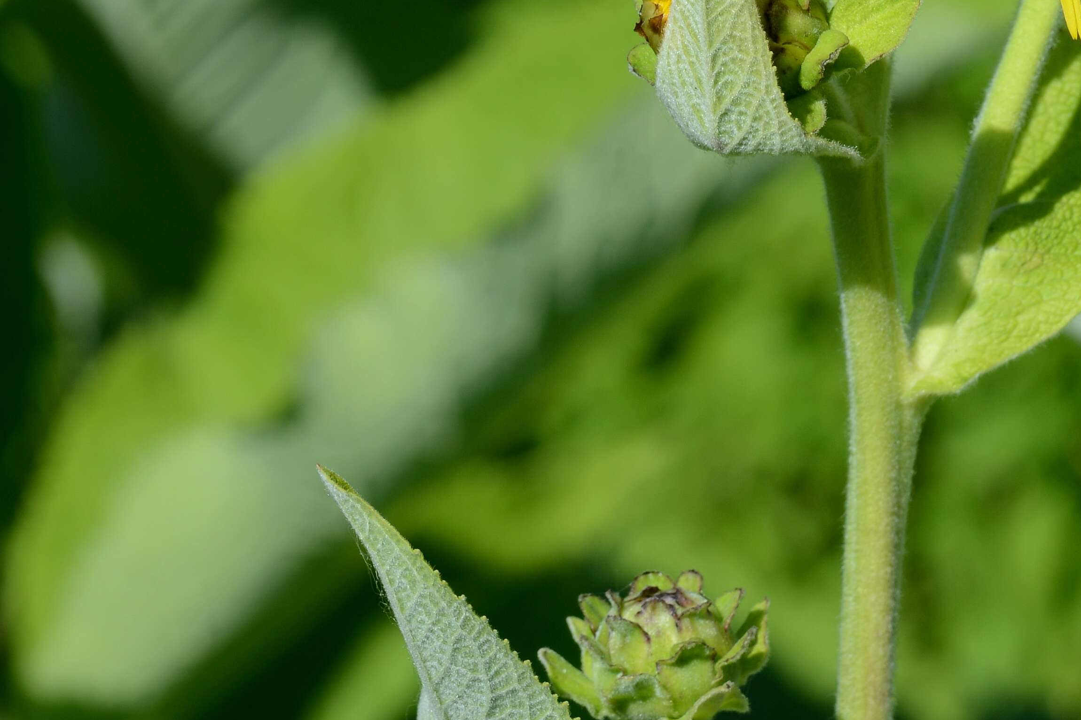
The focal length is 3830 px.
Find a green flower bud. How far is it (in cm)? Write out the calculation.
Location: (662, 655)
Endpoints: (548, 674), (765, 636)
Size in pixels = √((765 − 548)² + (674 − 636)²) = 220 px
Actual size ≈ 1.6 cm
Depth = focal length × actual size ÷ size in pixels = 3830 × 1.6 ÷ 220 = 27.9 cm
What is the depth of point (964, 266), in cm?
29.5
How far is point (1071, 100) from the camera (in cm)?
30.1
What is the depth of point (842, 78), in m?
0.279
